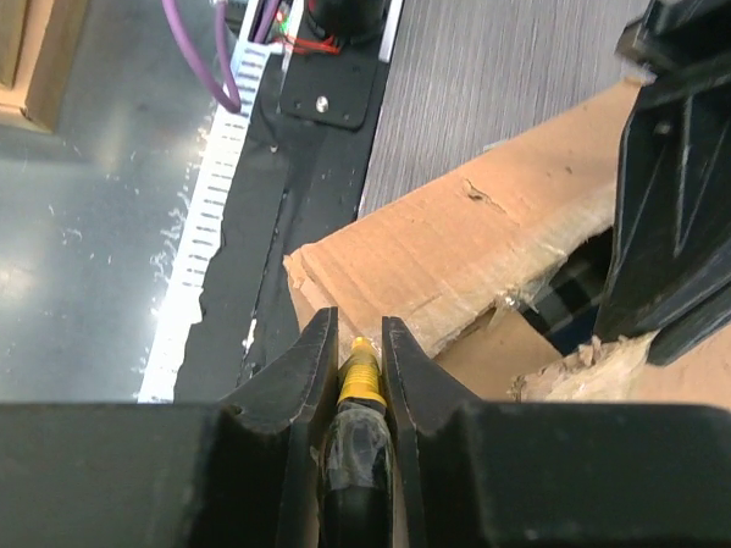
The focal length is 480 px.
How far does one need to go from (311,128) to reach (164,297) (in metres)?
0.176

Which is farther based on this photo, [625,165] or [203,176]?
[203,176]

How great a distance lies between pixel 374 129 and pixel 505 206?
0.636 ft

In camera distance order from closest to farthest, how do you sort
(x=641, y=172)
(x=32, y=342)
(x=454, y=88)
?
(x=641, y=172), (x=32, y=342), (x=454, y=88)

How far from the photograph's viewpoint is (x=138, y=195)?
372 millimetres

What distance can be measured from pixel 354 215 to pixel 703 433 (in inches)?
14.03

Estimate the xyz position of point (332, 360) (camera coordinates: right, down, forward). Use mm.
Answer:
(-7, 20, 109)

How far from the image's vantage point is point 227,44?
39.4cm

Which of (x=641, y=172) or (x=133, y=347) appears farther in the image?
(x=133, y=347)

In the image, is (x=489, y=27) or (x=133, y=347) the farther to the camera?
(x=489, y=27)

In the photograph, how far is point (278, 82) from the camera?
1.279 ft

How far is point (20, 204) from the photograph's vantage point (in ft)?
1.196

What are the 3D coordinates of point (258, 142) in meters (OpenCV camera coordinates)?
(-0.086, -0.106, 0.382)

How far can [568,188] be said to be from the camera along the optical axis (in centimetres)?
23.4

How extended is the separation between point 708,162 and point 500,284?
0.090m

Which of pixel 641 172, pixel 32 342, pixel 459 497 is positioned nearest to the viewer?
pixel 459 497

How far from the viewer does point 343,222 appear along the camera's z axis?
0.381 m

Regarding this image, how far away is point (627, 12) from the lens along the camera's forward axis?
1.386 ft

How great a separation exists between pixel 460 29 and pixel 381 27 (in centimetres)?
7.0

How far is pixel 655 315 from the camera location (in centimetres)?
14.2

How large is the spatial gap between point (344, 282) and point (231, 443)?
17.4 centimetres

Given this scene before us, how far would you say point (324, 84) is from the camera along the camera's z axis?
1.283 feet

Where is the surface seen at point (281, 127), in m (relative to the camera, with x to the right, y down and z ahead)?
(-0.068, -0.119, 0.385)
